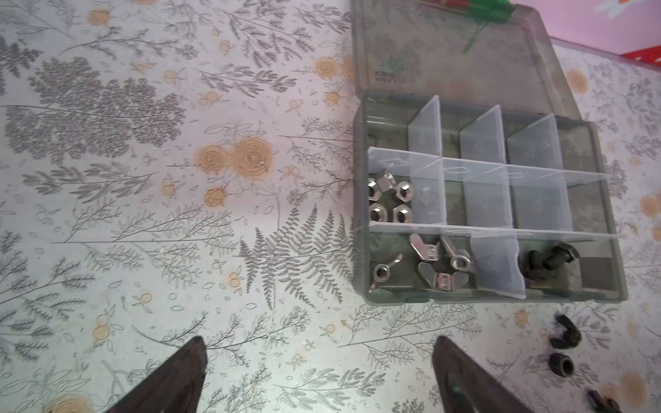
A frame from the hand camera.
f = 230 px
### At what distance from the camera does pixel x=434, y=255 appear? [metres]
about 0.249 metres

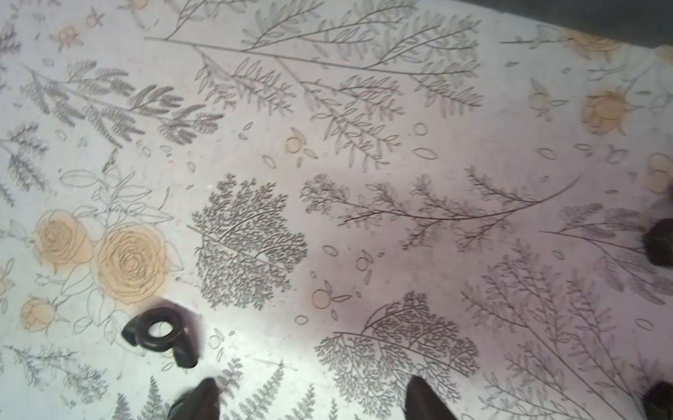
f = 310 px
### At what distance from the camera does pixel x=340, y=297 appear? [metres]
about 0.154 metres

